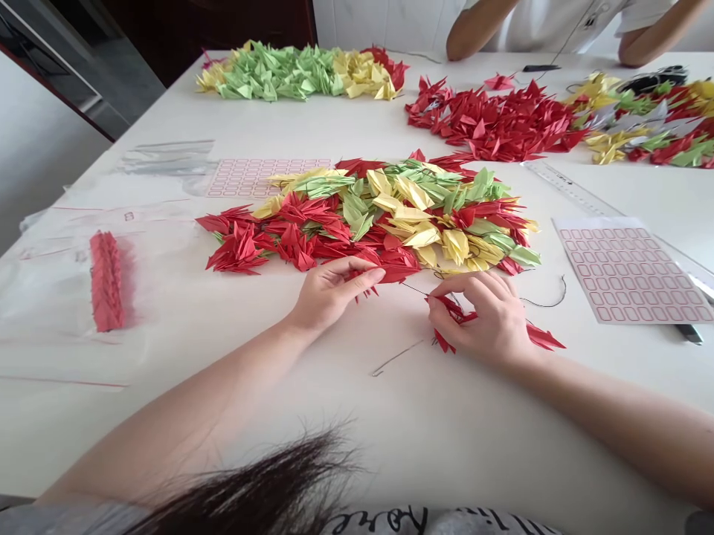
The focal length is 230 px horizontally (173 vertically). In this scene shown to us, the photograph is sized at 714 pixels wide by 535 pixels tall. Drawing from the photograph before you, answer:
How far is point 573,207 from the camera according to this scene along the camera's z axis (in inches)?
14.12

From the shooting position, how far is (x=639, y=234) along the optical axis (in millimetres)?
329

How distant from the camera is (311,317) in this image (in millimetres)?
224

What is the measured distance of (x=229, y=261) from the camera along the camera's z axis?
0.975 ft

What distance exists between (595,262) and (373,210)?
1.026ft

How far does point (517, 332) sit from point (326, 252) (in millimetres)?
232

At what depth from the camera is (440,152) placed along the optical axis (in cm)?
43.5

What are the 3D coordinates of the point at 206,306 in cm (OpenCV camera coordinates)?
(-19.3, 6.6, 30.1)

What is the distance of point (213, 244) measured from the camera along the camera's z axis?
1.133 ft

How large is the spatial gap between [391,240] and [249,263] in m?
0.187

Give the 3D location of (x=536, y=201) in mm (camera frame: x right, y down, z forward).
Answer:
(281, -138, 368)

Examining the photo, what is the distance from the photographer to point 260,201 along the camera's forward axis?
0.375 metres

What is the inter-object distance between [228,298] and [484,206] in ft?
1.189

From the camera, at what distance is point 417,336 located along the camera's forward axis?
0.276 meters

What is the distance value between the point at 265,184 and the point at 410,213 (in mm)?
260

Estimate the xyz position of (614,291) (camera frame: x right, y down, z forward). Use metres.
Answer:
(0.324, 0.039, 0.294)

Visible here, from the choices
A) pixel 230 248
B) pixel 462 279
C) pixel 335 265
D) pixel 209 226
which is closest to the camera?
pixel 462 279

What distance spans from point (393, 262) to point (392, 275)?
3.12 inches

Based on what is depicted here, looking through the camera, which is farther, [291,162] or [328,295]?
[291,162]

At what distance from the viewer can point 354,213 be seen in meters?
0.323

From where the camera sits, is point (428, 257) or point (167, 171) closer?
point (428, 257)

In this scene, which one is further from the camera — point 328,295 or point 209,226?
point 209,226

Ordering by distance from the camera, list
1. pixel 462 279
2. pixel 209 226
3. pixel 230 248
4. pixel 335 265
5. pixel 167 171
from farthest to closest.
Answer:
pixel 167 171 > pixel 209 226 > pixel 230 248 > pixel 335 265 > pixel 462 279
